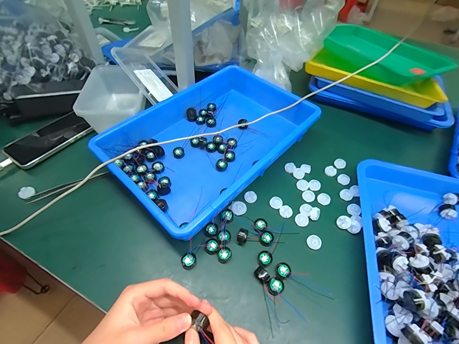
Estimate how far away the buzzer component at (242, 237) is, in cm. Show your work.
Edges: (244, 228), (240, 245)
Actual size ~ 2.6 cm
Size in pixels = sqrt((244 - 240)**2 + (245 - 228)**2) = 17 px
Focal length ~ 230 px
Depth = focal length * actual size / size in pixels = 230 * 2.6 / 17 = 35.2 cm
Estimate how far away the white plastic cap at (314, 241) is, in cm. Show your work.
Edges: (306, 242), (322, 242)
Actual size ~ 2.4 cm
Size in pixels = 322 - 306 = 16 px
Depth = focal length * actual size / size in pixels = 230 * 2.4 / 16 = 34.5 cm
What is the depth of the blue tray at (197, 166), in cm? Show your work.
Edges: (170, 235), (313, 103)
Actual size ~ 37.3 cm
Size in pixels = sqrt((313 - 170)**2 + (235 - 103)**2) = 195 px
Depth = focal length * actual size / size in pixels = 230 * 37.3 / 195 = 44.0 cm
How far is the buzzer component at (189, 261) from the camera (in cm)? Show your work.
Edges: (188, 252), (188, 269)
Actual size ~ 2.5 cm
Size in pixels = 269 - 252 = 17 px
Depth = focal length * actual size / size in pixels = 230 * 2.5 / 17 = 33.8 cm
